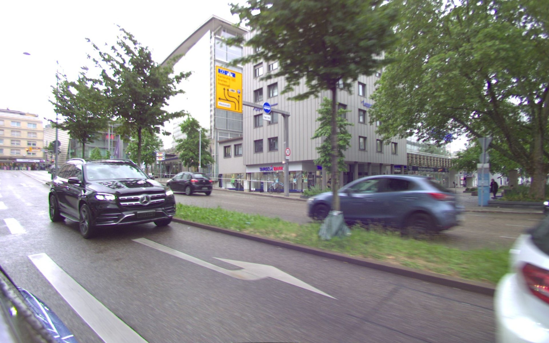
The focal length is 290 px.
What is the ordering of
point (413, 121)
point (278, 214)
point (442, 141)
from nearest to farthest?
point (278, 214) < point (413, 121) < point (442, 141)

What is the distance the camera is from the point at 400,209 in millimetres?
6637

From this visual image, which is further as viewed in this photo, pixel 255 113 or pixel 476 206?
pixel 255 113

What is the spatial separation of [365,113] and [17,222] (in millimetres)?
32320

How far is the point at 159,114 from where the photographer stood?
11.9 m

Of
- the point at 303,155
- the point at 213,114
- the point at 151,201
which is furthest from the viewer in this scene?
the point at 213,114

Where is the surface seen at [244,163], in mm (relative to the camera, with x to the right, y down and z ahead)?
(-3393, -883, 36830)

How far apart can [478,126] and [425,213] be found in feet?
91.3

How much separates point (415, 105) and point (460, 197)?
14467 millimetres

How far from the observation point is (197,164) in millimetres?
31731

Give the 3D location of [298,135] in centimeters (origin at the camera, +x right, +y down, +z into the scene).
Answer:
(300, -356, 2996)

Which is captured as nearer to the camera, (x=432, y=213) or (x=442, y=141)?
(x=432, y=213)

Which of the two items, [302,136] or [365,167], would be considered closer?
[302,136]

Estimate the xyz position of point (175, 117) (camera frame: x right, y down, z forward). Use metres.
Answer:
(-3.93, -2.12, 11.80)

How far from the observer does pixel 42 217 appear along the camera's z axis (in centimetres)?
944

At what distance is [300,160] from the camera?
29642 mm

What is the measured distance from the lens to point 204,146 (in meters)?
31.9

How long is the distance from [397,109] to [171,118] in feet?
57.6

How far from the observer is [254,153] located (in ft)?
116

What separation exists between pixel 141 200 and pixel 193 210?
2.68 meters

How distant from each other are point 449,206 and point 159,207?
21.1ft

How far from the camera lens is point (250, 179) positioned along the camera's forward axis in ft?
122

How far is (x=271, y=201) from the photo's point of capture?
17513mm
